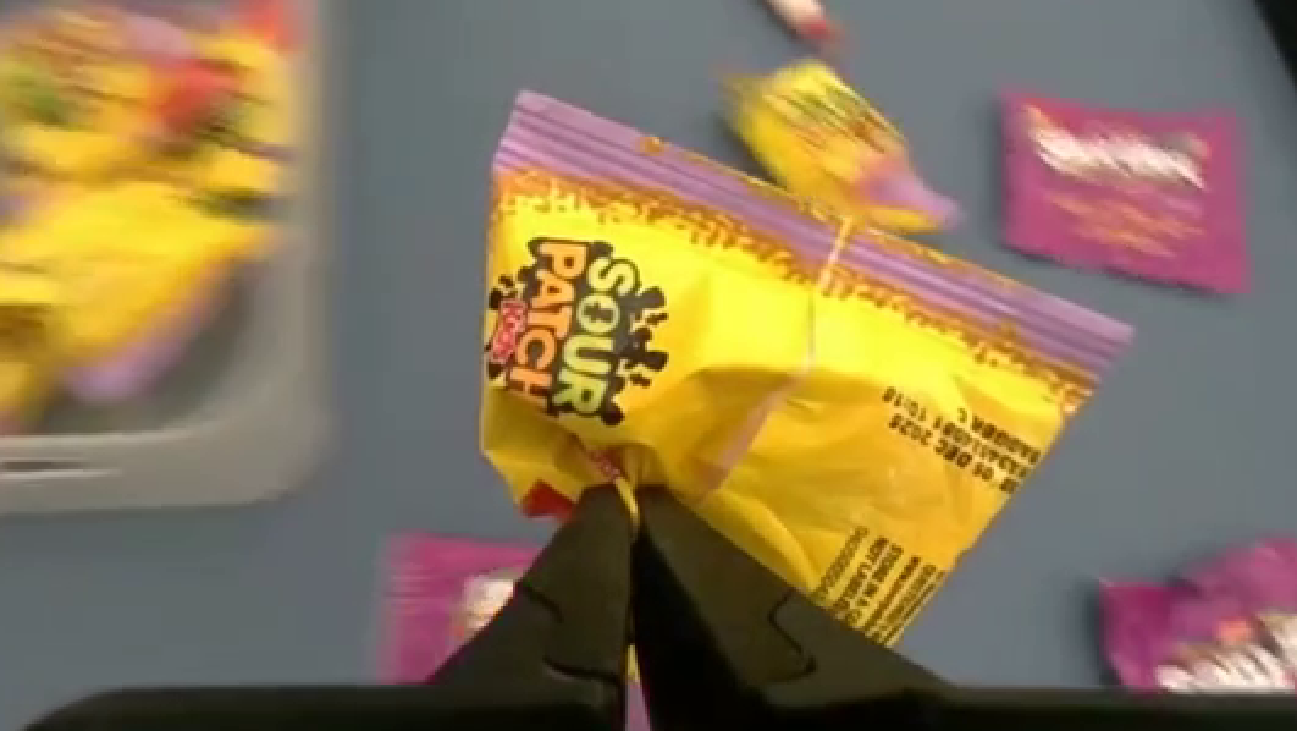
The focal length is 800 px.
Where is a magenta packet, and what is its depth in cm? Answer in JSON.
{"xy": [1124, 184], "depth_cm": 28.3}
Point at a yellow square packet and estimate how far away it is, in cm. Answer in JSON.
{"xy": [853, 455], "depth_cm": 9.5}
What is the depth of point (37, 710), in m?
0.202
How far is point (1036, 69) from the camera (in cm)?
30.6
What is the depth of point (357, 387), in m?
0.240
